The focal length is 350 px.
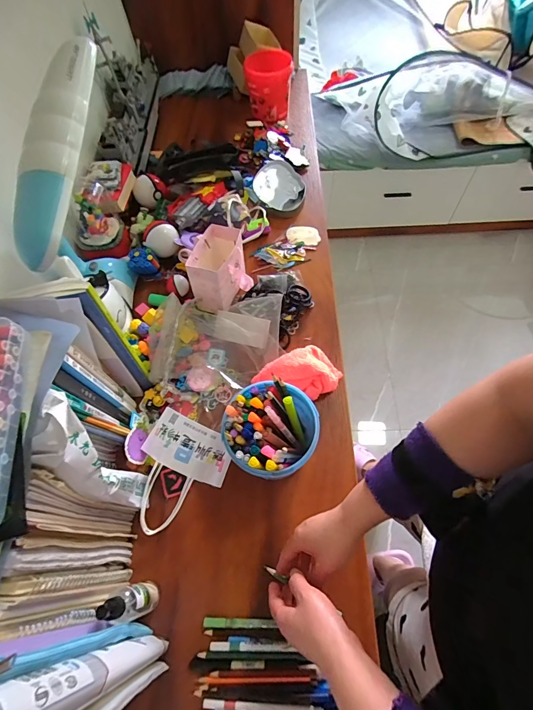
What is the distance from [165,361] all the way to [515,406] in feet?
1.649

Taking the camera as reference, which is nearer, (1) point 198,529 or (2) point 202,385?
(1) point 198,529

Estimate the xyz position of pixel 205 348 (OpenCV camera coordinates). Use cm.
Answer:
(-11.9, -1.3, 68.7)

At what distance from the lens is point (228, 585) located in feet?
1.667

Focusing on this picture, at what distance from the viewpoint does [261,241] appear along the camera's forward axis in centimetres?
81.2

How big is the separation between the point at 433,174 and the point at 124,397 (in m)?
1.543

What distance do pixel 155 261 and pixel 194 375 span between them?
0.892 feet

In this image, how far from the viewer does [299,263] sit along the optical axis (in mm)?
773

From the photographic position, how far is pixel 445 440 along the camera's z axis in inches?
13.83

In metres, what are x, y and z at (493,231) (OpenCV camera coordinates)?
(1.132, -0.617, 1.757)

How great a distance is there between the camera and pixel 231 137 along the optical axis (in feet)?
3.343

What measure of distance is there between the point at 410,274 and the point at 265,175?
1301mm

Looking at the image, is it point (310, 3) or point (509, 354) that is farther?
point (310, 3)

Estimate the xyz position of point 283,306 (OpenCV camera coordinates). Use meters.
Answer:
(0.035, -0.096, 0.702)

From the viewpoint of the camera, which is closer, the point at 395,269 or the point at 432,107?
the point at 432,107

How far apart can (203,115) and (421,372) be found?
1.246 m

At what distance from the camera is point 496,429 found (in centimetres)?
32.4

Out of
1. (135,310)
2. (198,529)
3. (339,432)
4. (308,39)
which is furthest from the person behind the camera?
(308,39)

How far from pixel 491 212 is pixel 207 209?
153.0cm

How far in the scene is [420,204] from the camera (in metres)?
1.641

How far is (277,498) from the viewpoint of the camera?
55.3 cm

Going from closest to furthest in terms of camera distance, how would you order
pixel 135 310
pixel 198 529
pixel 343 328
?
pixel 198 529 → pixel 135 310 → pixel 343 328

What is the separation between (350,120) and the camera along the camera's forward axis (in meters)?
1.471
